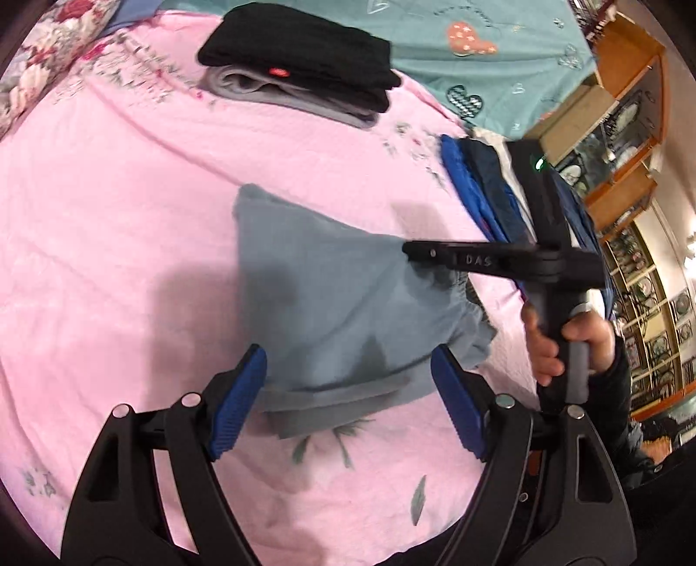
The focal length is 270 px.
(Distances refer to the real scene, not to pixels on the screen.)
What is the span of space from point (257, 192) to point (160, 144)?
5.03 inches

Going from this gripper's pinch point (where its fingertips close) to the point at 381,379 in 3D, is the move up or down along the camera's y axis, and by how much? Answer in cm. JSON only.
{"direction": "down", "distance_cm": 3.4}

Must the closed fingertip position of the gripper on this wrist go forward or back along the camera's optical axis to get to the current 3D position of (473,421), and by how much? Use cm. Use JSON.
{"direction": "back", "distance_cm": 6.1}

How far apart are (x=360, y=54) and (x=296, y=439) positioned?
432 millimetres

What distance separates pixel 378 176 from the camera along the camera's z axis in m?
0.34

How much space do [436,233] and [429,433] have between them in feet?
0.83

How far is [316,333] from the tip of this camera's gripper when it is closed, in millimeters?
43

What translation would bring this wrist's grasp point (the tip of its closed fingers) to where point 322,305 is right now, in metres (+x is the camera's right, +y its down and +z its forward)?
(-0.017, -0.016, 0.048)

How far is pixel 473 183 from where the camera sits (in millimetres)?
485

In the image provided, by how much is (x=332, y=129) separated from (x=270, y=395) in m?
0.34

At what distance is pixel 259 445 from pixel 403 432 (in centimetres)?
10.4

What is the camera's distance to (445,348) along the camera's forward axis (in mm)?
107

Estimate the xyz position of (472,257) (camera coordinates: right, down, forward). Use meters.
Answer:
(0.082, -0.012, 0.162)

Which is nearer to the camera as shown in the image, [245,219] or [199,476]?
[199,476]

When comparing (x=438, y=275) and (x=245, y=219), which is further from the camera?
(x=438, y=275)

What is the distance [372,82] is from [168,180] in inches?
11.00

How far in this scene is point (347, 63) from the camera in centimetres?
25.8

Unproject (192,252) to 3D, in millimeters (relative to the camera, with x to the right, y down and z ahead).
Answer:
(-111, -17, 168)

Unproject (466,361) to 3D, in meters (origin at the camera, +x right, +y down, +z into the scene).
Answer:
(0.103, 0.073, 0.206)

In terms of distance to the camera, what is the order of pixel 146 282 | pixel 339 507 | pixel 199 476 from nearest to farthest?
pixel 199 476 → pixel 339 507 → pixel 146 282

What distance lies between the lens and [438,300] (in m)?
0.22

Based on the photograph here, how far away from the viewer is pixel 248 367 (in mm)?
93

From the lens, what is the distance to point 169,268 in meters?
0.15

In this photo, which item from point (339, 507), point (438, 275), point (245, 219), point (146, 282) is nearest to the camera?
point (339, 507)

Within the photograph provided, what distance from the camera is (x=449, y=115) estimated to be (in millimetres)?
615

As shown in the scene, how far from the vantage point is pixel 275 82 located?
0.26 meters

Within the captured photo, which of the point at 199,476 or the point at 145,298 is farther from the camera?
the point at 145,298
